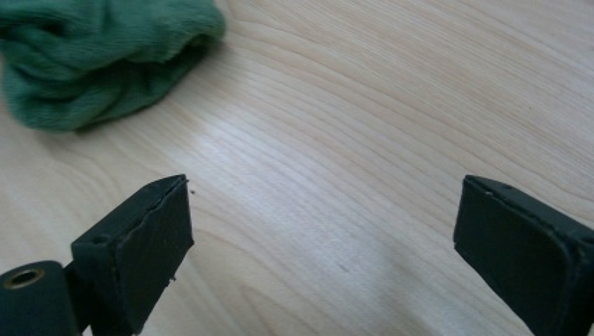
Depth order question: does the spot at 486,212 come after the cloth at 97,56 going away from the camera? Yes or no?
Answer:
no
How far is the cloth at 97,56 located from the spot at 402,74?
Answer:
Roughly 15.5 centimeters in a straight line.
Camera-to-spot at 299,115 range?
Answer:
I'd say 16.4 centimeters.
